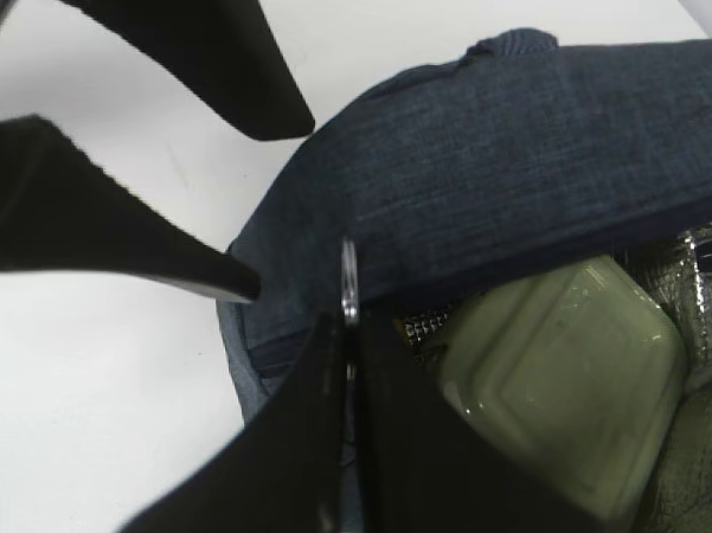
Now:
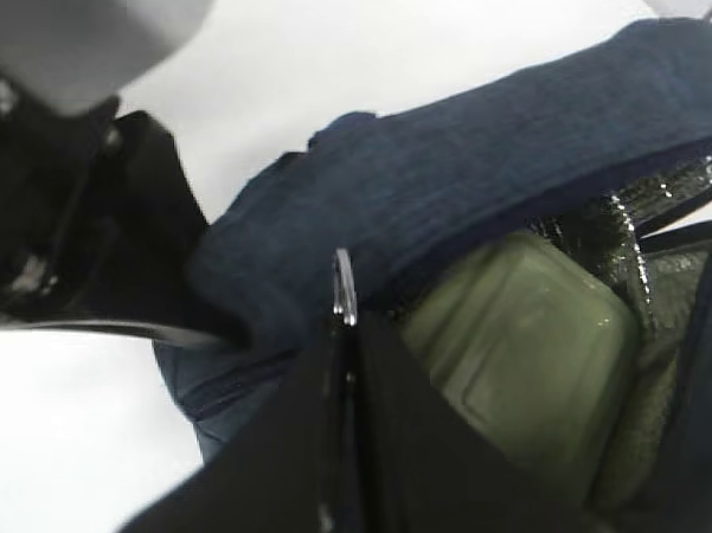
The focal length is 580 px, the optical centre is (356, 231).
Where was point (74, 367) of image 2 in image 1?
[134, 311]
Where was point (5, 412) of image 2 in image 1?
[61, 349]
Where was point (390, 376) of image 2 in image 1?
on the gripper
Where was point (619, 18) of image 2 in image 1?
[695, 27]
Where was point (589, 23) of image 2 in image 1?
[666, 28]
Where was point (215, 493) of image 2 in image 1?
on the gripper
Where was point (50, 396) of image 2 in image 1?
[108, 337]
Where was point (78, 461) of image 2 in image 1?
[133, 406]
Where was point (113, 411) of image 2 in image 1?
[171, 360]
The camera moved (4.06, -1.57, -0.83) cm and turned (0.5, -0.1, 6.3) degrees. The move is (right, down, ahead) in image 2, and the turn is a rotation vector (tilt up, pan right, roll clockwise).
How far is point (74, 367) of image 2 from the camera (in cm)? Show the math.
Same point in image 1: (134, 311)
Lens distortion: small
Corrected for the turn = (134, 311) rotated by (-0.5, 0.1, -6.3) degrees = (145, 340)
Shift in x = 145 - 74 = 71 px
Pixels from centre = 145 - 356 = -211 px
Depth = (focal length * move right - pixels from centre * move ahead) / shift = (580 * 4.06 - (-211) * (-0.83)) / 71 = (2354.8 - 175.13) / 71 = 2179.67 / 71 = 30.7 cm
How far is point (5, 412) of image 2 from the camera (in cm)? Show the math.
Same point in image 1: (61, 349)
Lens distortion: small
Corrected for the turn = (61, 349) rotated by (-0.5, 0.1, -6.3) degrees = (77, 386)
Shift in x = 77 - 5 = 72 px
Pixels from centre = 77 - 356 = -279 px
Depth = (focal length * move right - pixels from centre * move ahead) / shift = (580 * 4.06 - (-279) * (-0.83)) / 72 = (2354.8 - 231.57) / 72 = 2123.23 / 72 = 29.5 cm
